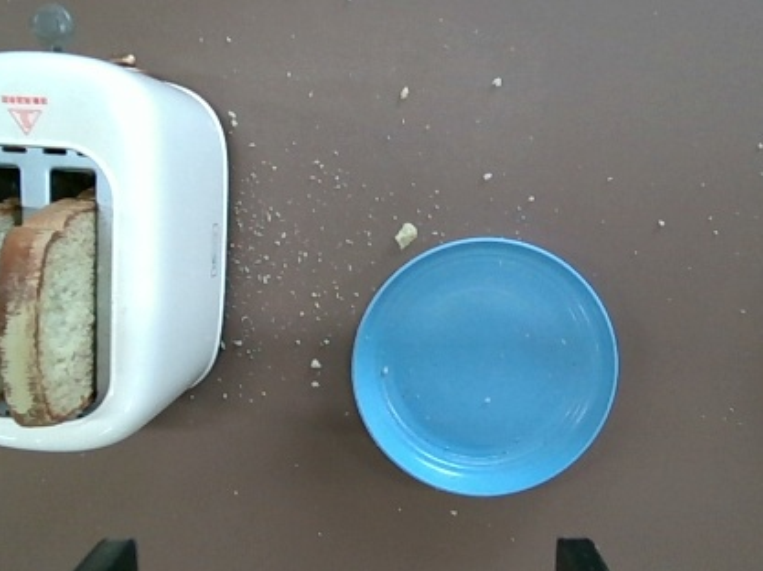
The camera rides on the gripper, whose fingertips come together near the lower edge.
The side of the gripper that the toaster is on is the left.
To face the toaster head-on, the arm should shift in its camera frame up.
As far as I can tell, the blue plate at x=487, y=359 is 54.3 centimetres from the camera.
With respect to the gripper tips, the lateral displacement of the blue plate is 8.1 centimetres right.
